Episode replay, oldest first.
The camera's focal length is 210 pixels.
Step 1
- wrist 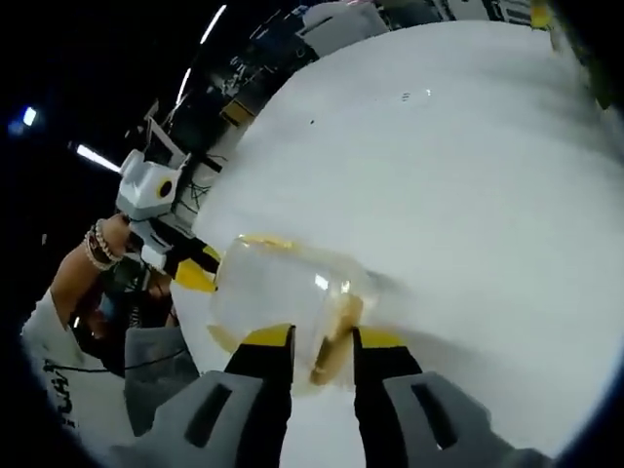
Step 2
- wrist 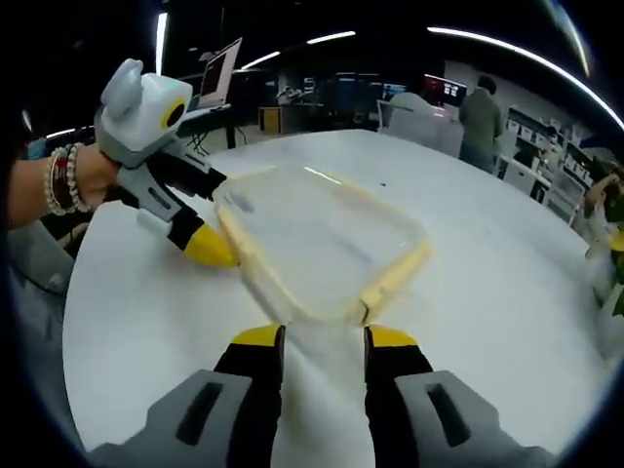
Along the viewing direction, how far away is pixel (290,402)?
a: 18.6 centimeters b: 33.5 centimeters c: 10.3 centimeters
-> c: 10.3 centimeters
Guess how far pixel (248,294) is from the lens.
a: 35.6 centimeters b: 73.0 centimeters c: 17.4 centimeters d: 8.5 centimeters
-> c: 17.4 centimeters
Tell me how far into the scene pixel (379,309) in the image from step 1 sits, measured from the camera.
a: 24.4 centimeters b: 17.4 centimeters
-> b: 17.4 centimeters
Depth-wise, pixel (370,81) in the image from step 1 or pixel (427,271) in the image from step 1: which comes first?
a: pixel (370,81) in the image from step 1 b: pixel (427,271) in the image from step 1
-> b: pixel (427,271) in the image from step 1
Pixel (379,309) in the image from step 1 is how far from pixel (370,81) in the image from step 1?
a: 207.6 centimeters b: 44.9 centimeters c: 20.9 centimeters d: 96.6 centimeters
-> b: 44.9 centimeters
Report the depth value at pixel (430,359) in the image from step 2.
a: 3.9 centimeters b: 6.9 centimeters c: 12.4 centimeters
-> c: 12.4 centimeters
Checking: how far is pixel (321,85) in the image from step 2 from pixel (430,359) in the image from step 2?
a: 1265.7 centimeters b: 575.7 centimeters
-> b: 575.7 centimeters
